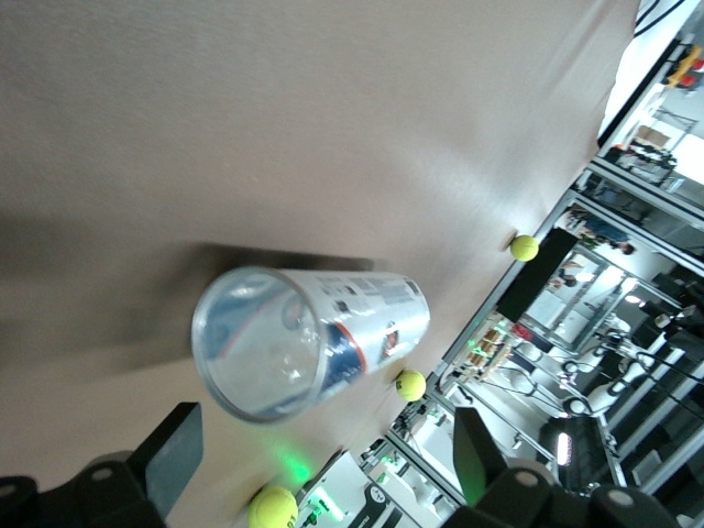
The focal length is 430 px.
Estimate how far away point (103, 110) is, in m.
0.13
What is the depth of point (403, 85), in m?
0.25
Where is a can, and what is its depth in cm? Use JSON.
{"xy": [314, 336], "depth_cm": 21.9}
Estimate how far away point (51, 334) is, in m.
0.16
